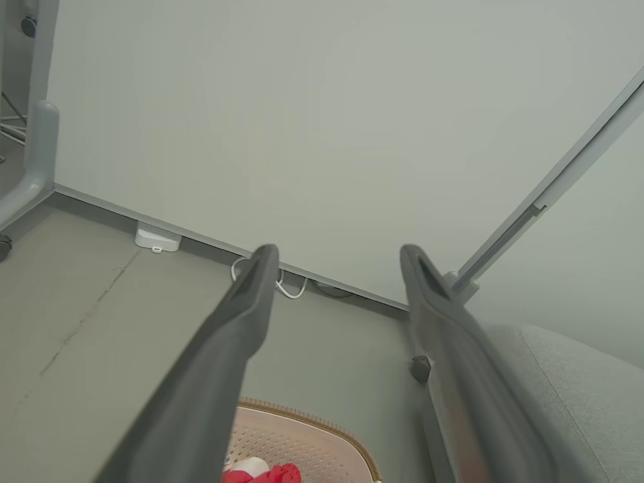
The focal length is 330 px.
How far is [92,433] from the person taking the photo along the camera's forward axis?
1.584ft

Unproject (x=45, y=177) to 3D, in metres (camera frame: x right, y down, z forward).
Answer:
(-0.545, -0.127, 0.669)

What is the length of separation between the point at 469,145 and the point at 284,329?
580 millimetres

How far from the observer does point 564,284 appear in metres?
0.89

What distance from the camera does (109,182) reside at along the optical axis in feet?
2.28

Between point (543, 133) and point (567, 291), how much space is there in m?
0.53

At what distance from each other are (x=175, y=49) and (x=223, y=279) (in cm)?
48.7

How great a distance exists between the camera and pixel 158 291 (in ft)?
2.32

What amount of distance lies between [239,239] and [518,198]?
0.66m

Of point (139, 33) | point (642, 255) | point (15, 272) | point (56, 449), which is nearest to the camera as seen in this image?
point (56, 449)

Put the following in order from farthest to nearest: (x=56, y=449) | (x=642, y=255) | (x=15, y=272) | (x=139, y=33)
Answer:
(x=642, y=255) → (x=15, y=272) → (x=139, y=33) → (x=56, y=449)

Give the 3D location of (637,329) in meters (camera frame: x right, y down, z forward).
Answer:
(1.098, 0.311, 1.021)

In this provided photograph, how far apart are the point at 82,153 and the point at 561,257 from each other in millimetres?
1153

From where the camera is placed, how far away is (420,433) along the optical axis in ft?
2.34

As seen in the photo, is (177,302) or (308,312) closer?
(177,302)

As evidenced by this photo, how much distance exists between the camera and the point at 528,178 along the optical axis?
0.70 m

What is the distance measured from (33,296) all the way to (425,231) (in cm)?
78.2

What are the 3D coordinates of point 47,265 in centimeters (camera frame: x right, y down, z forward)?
(-51.3, 4.6, 64.2)

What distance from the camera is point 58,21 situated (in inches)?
20.77

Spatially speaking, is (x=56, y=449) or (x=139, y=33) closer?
(x=56, y=449)

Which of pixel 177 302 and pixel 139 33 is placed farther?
pixel 177 302

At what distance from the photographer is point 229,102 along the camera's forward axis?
1.987 ft

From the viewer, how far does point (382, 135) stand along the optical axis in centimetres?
64.2
